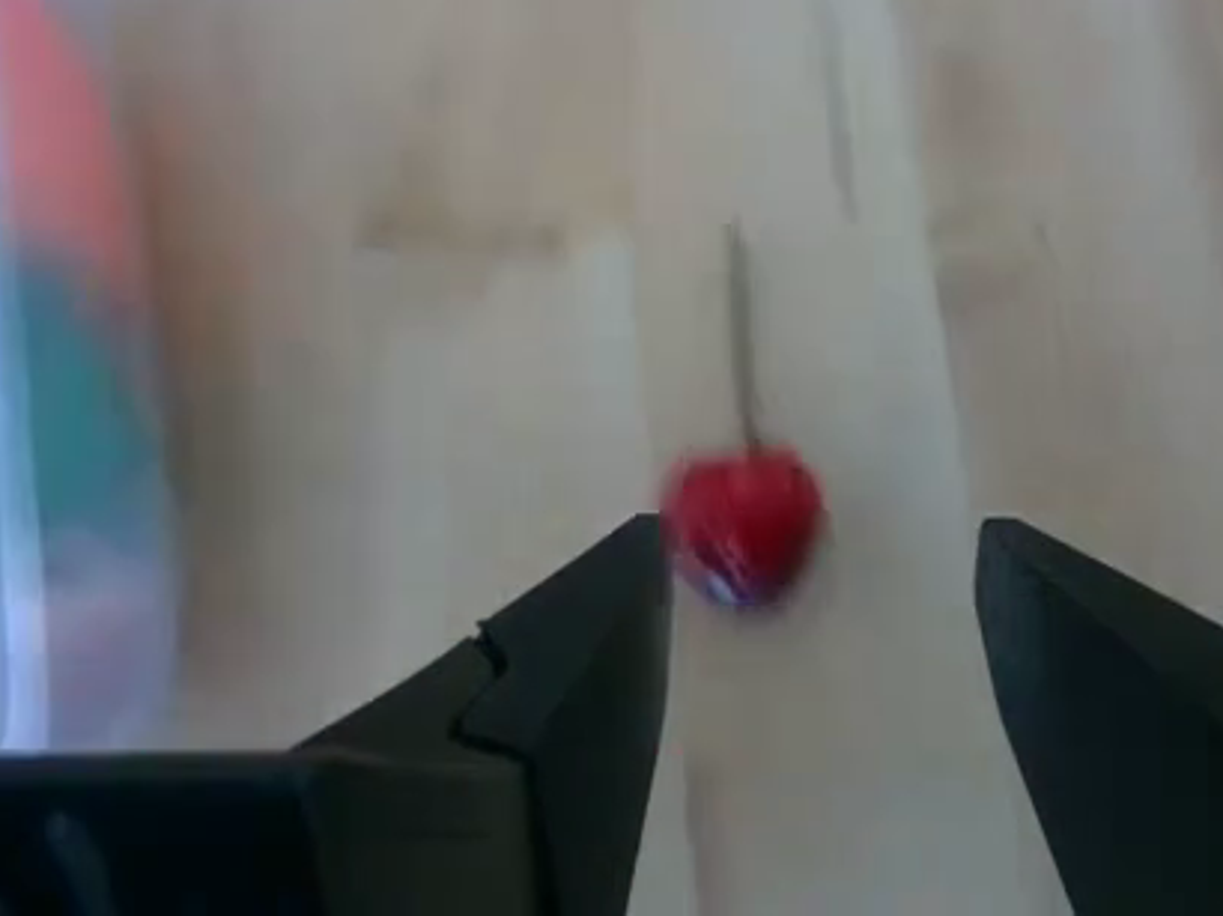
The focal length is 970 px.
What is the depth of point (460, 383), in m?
0.15
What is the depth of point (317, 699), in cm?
13.8
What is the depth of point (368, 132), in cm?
15.7
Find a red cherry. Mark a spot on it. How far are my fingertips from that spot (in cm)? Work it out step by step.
Where the fingertips would meet: pixel (828, 558), depth ~ 11.0 cm
Red cherry: pixel (741, 502), depth ~ 12.7 cm
Forward = object depth - fingertip depth = 12.7 - 11.0 = 1.7 cm
Right of the fingertips ~ -1.0 cm
Down from the fingertips ~ -0.4 cm
Distance = sqrt(forward**2 + right**2 + down**2) = sqrt(1.7**2 + (-1.0)**2 + (-0.4)**2) = 2.0 cm
